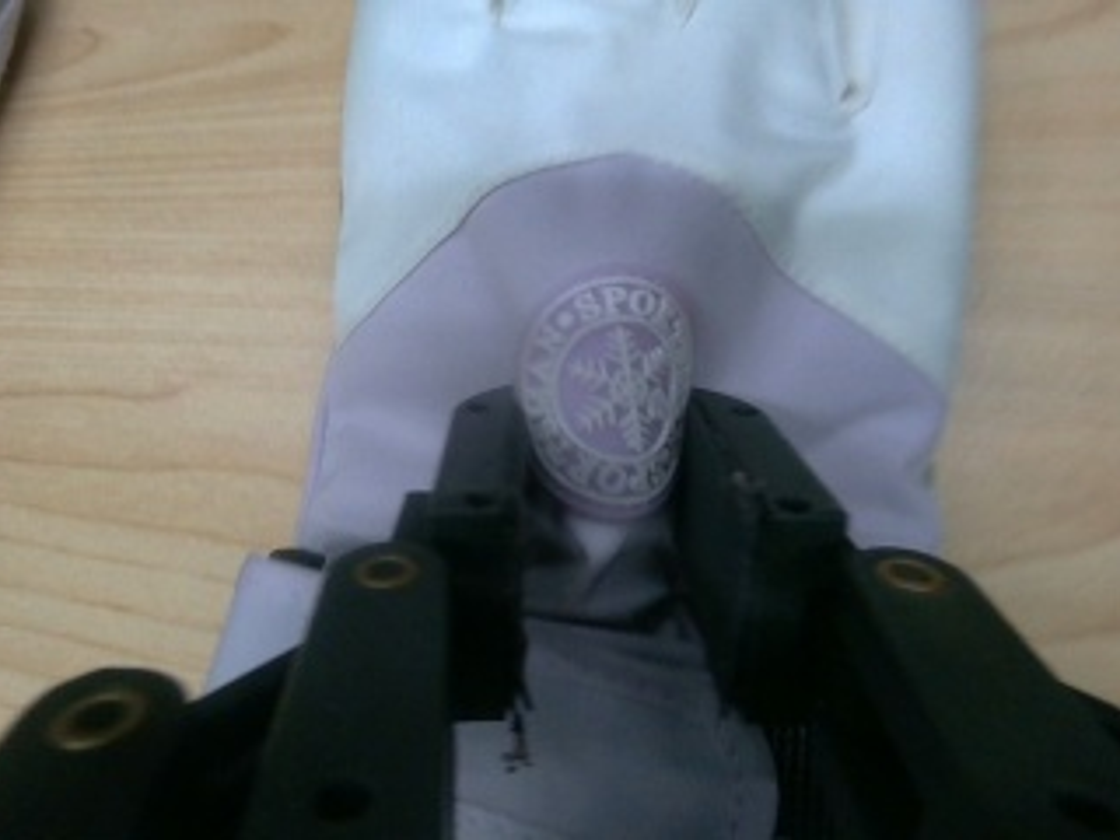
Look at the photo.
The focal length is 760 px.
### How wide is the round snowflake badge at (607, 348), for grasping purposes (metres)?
It measures about 0.021 metres.

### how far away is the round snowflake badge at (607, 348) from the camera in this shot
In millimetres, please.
93 millimetres.

